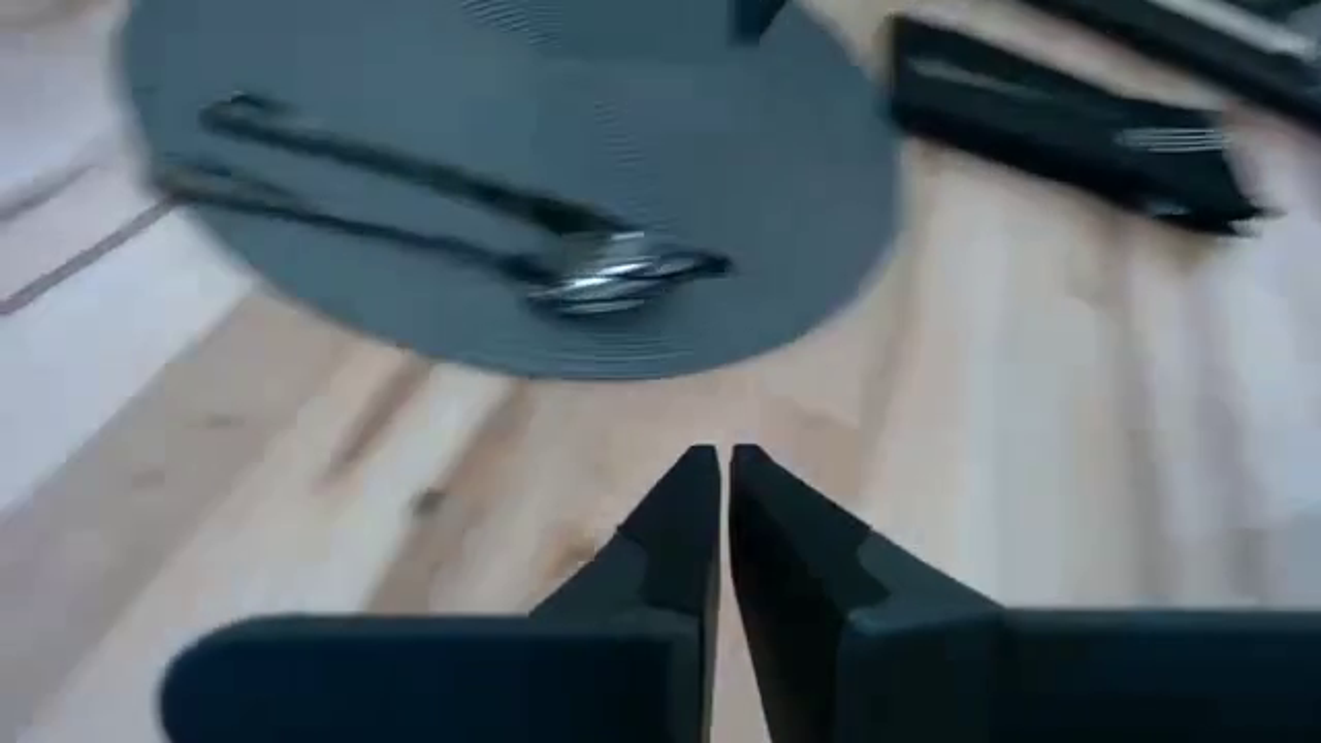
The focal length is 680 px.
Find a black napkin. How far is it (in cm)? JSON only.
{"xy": [1136, 147], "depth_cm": 39.5}
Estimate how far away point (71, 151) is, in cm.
24.5
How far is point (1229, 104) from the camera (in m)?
0.498
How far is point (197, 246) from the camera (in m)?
0.233
